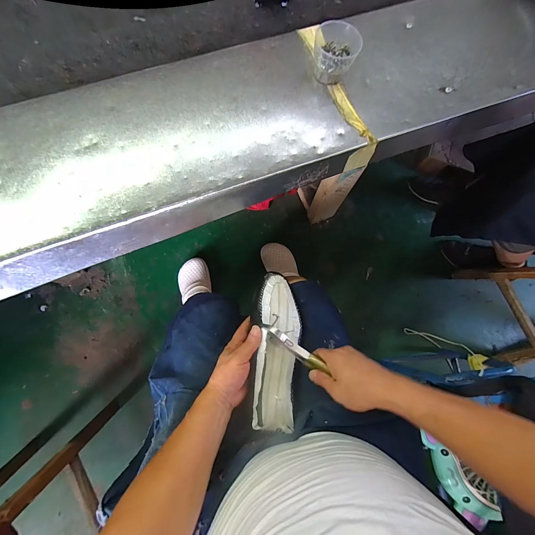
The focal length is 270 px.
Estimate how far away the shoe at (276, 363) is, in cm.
45.7
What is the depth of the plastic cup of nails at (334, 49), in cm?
39.0
